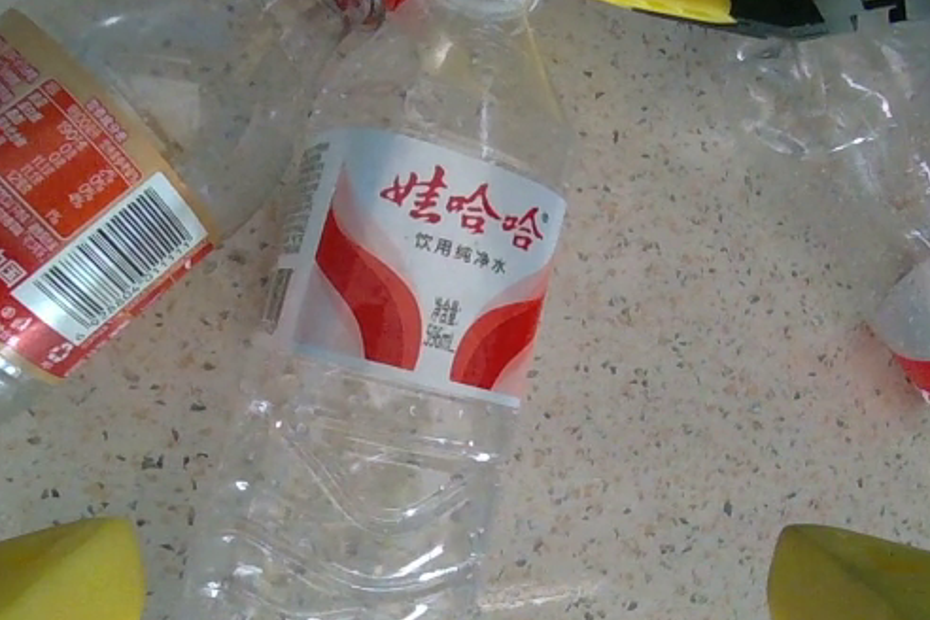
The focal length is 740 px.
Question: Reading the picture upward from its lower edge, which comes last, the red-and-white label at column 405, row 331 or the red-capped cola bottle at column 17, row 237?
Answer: the red-capped cola bottle

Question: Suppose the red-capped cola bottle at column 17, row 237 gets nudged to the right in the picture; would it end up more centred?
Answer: yes

